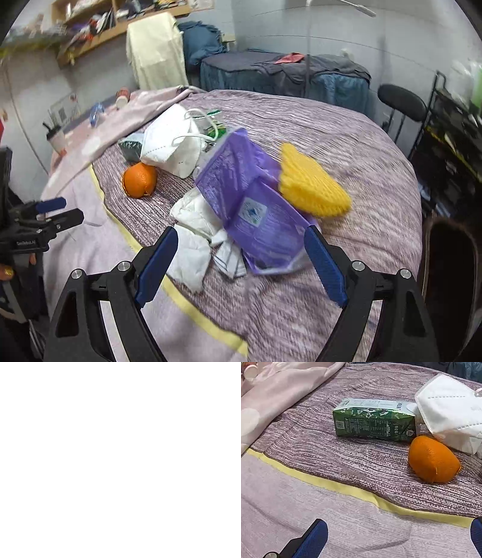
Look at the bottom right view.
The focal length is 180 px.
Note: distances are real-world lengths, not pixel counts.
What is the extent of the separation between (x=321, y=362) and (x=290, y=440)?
0.378 metres

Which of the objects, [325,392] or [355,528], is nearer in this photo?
[355,528]

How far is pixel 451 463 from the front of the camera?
6.87 inches

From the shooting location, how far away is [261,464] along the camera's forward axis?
0.249m

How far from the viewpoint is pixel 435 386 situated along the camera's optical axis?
0.711ft

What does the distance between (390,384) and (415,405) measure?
0.662ft

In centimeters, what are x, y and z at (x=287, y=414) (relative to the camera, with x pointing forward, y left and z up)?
(34.4, 15.8, 9.4)

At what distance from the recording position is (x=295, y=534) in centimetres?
16.4

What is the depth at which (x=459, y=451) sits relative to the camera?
22.0cm

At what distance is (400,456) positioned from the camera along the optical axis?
22.5cm

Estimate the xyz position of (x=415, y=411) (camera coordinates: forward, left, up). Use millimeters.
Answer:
(220, -69, 64)

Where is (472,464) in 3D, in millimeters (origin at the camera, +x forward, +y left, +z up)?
(208, -148, -5)

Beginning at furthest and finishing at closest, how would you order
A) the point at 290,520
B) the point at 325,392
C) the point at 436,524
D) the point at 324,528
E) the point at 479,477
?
the point at 325,392 → the point at 479,477 → the point at 290,520 → the point at 436,524 → the point at 324,528

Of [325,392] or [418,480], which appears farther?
[325,392]

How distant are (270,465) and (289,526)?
0.112m

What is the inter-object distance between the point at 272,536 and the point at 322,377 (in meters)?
0.406

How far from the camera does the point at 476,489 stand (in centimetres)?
17.3

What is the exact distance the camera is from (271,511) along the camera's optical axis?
188mm

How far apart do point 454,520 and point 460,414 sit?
12.1 cm

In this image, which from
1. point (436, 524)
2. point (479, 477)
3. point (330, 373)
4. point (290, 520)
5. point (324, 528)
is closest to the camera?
point (324, 528)

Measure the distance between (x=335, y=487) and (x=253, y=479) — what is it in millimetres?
138

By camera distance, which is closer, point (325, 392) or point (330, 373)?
point (325, 392)

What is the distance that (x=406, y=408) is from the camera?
0.229 meters
